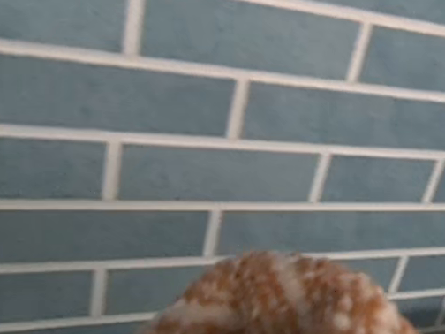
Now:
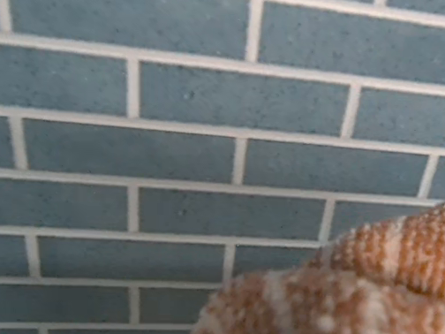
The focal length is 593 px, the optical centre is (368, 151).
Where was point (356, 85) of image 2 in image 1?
[114, 141]
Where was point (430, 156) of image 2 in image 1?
[212, 212]
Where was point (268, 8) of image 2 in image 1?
out of view
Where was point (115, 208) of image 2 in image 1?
out of view
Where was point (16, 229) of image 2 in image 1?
out of view
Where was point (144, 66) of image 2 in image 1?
out of view
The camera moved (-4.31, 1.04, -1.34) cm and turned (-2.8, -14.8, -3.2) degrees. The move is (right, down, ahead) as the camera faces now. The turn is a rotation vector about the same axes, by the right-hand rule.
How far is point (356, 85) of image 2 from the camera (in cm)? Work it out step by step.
Match in image 1: (114, 141)
Lens distortion: small
Corrected for the turn = (114, 141) rotated by (2.8, 14.8, 3.2) degrees = (282, 104)
Parallax in x = 282 - 356 = -74 px
Pixels from centre = 282 - 368 = -86 px
Depth = (focal length * move right - pixels from centre * move ahead) / parallax = (593 * (-4.31) - (-86) * (-1.34)) / (-74) = (-2555.83 - 115.24) / (-74) = -2671.07 / (-74) = 36.1 cm
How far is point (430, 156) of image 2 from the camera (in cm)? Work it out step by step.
Match in image 1: (212, 212)
Lens distortion: small, but non-square pixels can throw off triangulation
Depth ≈ 39.1 cm
